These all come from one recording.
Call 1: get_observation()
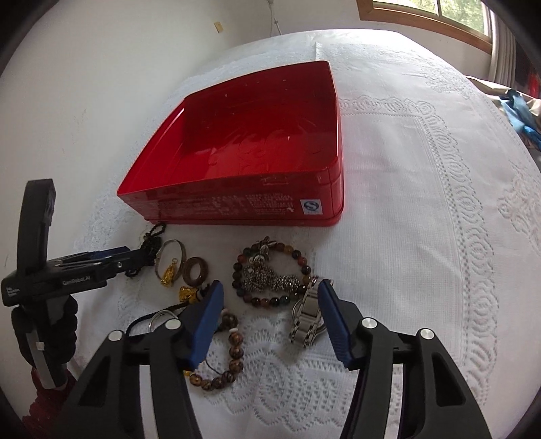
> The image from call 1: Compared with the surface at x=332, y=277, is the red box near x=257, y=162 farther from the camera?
Yes.
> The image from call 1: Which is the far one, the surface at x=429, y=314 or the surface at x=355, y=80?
The surface at x=355, y=80.
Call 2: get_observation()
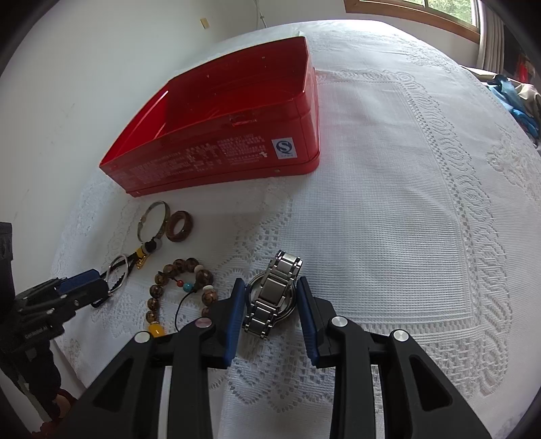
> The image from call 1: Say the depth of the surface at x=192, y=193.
Around 0.166 m.
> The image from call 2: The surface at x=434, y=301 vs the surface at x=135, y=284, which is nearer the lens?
The surface at x=434, y=301.
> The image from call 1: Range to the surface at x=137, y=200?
Around 0.196 m.
